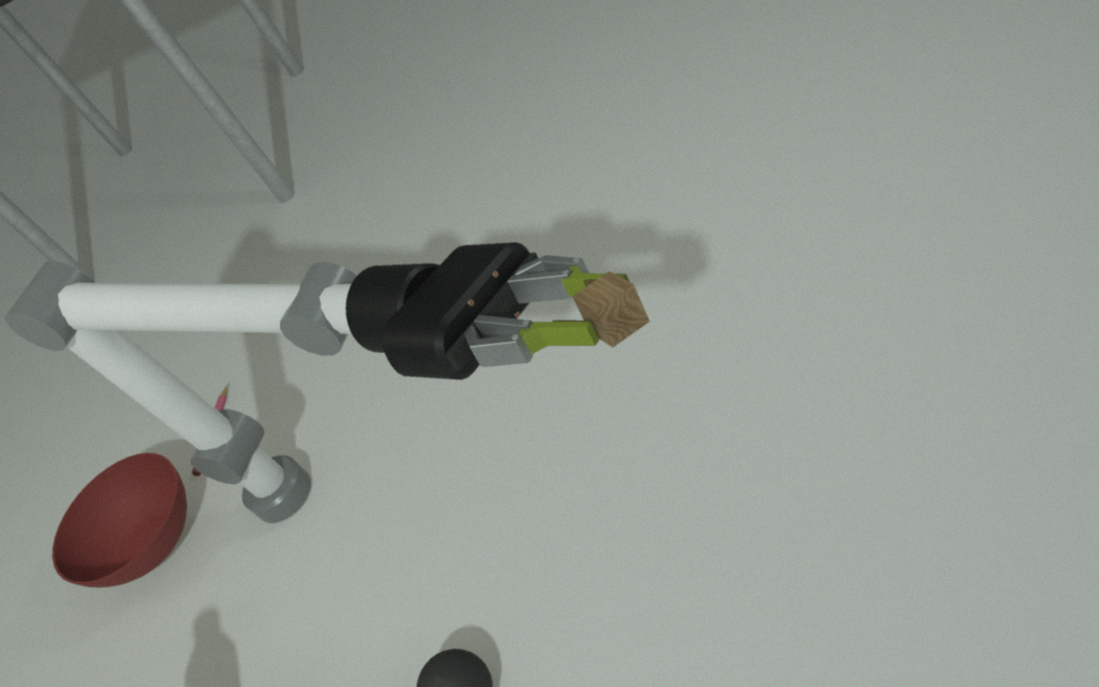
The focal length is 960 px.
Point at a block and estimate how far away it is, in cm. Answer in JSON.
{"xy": [611, 307], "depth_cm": 62.8}
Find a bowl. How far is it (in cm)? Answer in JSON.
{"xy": [121, 523], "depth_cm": 117.0}
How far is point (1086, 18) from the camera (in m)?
1.095
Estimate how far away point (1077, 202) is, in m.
0.945
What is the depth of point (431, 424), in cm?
109.2
